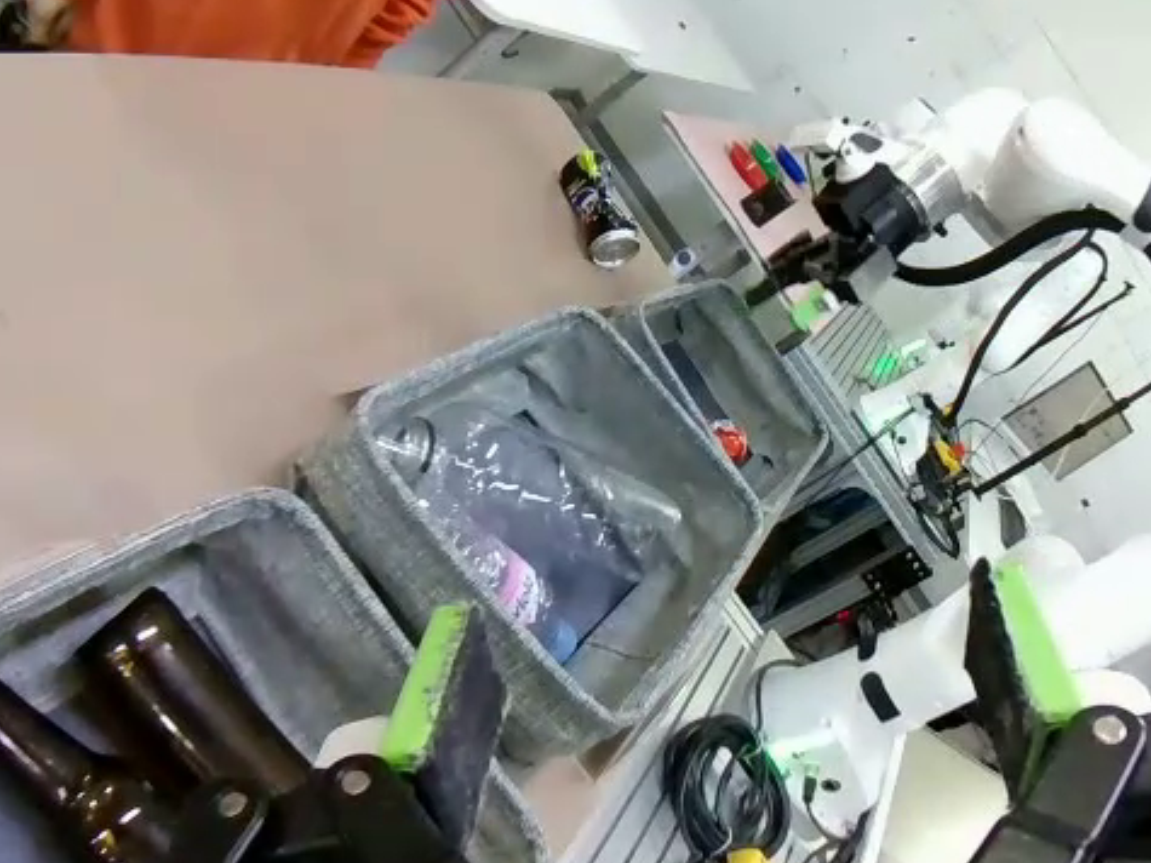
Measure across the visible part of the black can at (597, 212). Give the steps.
Real size: about 13.1 cm
Endpoints: (572, 161), (623, 263)
Size in pixels = sqrt((623 - 572)^2 + (263 - 161)^2) = 114 px
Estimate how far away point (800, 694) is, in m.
0.93
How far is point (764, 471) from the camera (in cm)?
97.8
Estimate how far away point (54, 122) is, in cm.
42.2
